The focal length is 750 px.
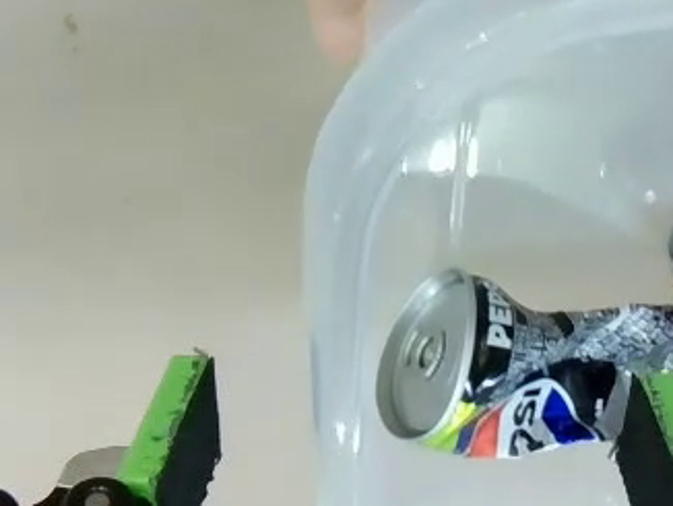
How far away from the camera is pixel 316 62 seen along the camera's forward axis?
33.5 cm

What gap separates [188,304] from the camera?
0.393 meters

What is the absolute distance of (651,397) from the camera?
0.401ft

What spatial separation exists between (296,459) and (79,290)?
0.174 m

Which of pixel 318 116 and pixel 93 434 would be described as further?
pixel 93 434

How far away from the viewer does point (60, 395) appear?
41.6 cm

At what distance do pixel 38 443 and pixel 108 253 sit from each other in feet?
0.491

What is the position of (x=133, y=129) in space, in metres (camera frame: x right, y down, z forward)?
(-0.097, -0.057, 0.342)

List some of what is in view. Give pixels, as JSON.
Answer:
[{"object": "blue-and-white can", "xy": [515, 385]}]

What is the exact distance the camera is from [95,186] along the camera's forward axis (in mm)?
354

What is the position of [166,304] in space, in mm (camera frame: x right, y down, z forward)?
(-91, 28, 392)

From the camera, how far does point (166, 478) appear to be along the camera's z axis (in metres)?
0.108

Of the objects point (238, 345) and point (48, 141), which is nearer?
point (48, 141)

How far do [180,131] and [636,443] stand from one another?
0.270 m

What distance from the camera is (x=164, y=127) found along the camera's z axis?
1.124 feet

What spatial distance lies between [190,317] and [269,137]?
0.111 meters

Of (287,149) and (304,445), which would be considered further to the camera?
(304,445)

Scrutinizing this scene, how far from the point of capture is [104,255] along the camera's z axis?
37.3cm
